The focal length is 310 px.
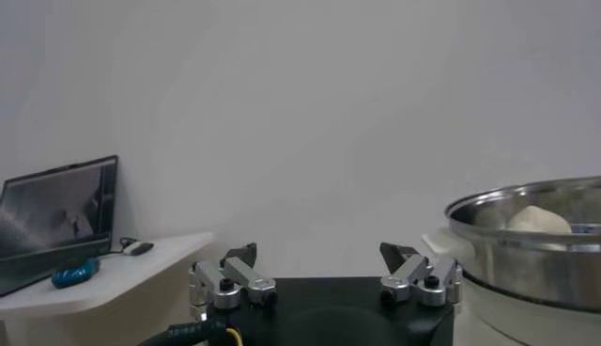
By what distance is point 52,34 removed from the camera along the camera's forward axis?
0.805 m

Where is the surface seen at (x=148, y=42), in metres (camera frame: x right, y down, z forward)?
(-0.385, -0.331, 0.762)

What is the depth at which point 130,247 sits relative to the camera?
0.630 meters

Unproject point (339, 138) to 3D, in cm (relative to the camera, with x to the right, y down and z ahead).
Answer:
(8.1, -8.4, 69.7)

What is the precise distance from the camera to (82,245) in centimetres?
71.5

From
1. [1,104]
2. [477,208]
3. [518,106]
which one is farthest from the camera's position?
[1,104]

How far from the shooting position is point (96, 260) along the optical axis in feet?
1.704

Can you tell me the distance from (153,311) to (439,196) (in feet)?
2.494

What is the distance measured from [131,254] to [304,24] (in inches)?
23.98

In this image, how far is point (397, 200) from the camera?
683mm

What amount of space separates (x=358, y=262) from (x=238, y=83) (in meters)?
0.503

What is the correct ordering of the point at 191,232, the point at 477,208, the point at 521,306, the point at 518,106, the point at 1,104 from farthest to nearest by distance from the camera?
the point at 1,104, the point at 191,232, the point at 518,106, the point at 477,208, the point at 521,306

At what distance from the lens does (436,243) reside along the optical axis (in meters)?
0.392

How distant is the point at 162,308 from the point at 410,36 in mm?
882

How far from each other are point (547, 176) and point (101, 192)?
1.014m

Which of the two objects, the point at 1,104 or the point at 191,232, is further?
the point at 1,104

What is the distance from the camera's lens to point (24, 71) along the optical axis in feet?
2.701

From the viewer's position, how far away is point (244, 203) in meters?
0.737

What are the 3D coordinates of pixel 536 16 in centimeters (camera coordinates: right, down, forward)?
(47.4, -32.3, 62.0)

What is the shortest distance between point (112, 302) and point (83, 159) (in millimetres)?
383

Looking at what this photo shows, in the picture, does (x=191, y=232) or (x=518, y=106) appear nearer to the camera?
(x=518, y=106)

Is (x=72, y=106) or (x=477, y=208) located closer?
(x=477, y=208)

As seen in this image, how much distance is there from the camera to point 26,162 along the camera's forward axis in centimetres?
83.2
